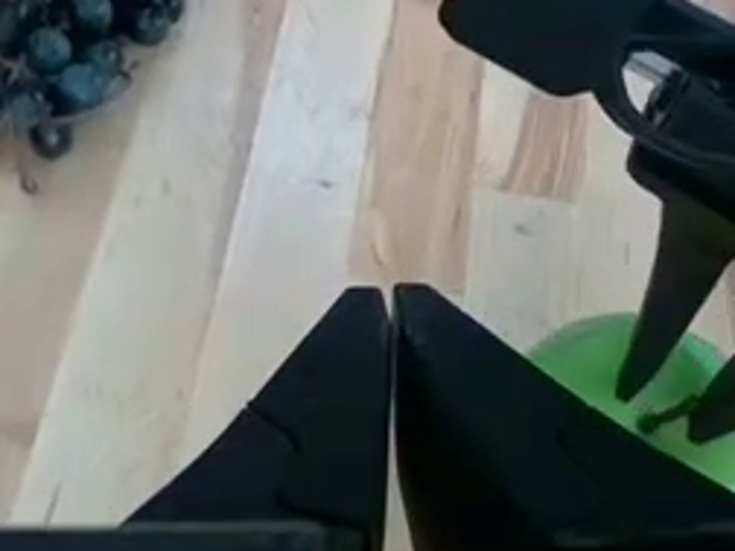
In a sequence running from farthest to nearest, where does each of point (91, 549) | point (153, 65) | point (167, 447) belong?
1. point (153, 65)
2. point (167, 447)
3. point (91, 549)

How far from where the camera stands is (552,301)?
0.349m

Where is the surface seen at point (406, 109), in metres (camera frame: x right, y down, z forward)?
(0.016, -0.068, 0.382)

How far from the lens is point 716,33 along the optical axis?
0.195 m

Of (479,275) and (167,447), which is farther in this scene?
(479,275)

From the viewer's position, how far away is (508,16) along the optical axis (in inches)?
7.51

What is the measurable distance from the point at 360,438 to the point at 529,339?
27.6 cm

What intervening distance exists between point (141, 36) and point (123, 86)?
0.021 meters

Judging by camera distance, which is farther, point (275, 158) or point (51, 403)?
point (275, 158)

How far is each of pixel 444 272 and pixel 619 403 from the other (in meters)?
0.105

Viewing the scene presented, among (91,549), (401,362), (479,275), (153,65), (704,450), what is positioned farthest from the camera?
(153,65)

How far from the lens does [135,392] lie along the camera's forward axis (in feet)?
1.039

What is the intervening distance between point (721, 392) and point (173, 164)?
211 mm

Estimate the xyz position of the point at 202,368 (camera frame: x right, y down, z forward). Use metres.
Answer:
(-0.056, 0.031, 0.323)

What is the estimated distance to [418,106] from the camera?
383 mm

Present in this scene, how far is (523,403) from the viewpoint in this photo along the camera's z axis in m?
0.078

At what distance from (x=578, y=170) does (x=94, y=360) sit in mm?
197

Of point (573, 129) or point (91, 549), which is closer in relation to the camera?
point (91, 549)

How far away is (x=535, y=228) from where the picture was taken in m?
0.363

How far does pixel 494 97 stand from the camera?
38.9 centimetres

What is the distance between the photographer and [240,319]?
33.3 centimetres

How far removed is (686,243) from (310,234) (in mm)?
165

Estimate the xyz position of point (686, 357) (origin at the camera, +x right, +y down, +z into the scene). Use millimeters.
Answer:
(85, 21, 262)
